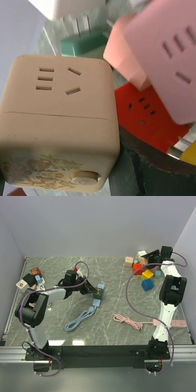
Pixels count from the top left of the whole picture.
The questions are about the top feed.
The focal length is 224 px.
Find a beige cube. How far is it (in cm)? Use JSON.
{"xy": [53, 123], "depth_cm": 10.0}
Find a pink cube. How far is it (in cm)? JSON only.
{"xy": [186, 66], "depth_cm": 9.6}
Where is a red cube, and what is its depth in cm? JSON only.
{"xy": [143, 111], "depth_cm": 16.8}
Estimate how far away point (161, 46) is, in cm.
10.2
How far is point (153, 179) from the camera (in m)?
0.061
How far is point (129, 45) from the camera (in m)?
0.119
